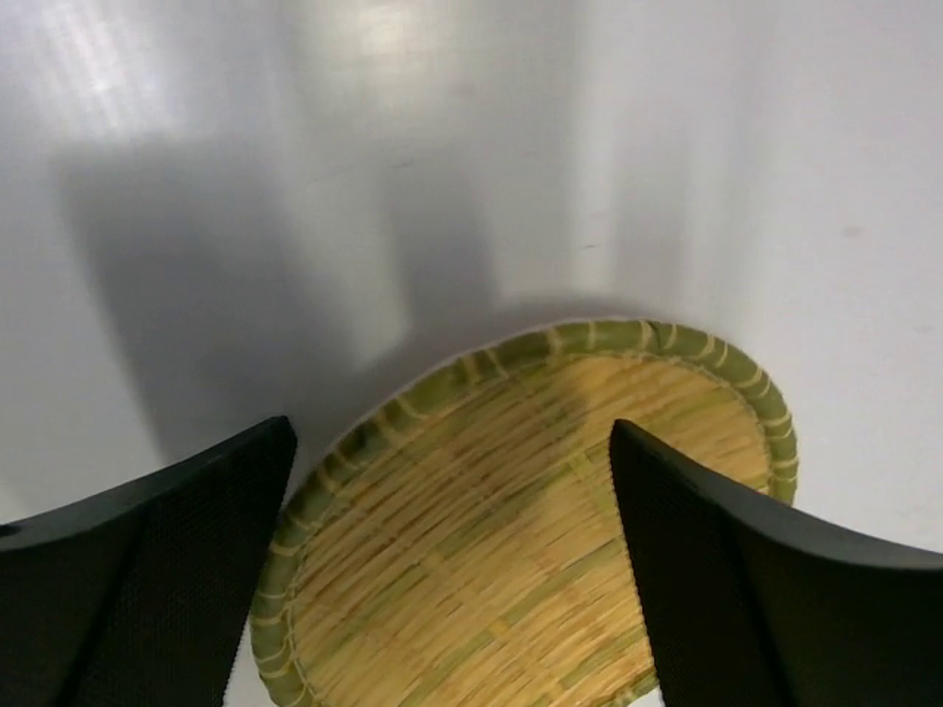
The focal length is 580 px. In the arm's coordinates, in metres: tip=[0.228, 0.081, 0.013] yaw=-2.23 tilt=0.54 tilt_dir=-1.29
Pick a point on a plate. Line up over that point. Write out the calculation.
Plate: at (545, 516)
Spot straight below the gripper: (446, 425)
Error right in the picture ≈ 0.031 m
Error up in the picture ≈ -0.037 m
Picture right, in the arm's axes = (cos(yaw), sin(yaw)) = (cos(-2.23), sin(-2.23)) = (-0.612, -0.790)
Picture up, in the arm's axes = (-sin(yaw), cos(yaw)) = (0.790, -0.612)
Move = error right · picture right + error up · picture up = 0.031 · (-0.612, -0.790) + (-0.037) · (0.790, -0.612) = (-0.048, -0.002) m
Target = tip + move = (0.228, 0.081) + (-0.048, -0.002) = (0.180, 0.079) m
Length of the move = √((-0.048)² + (-0.002)²) = 0.048 m
Lined up before the move (within 0.02 m)? 0.048 ≥ 0.02, so no
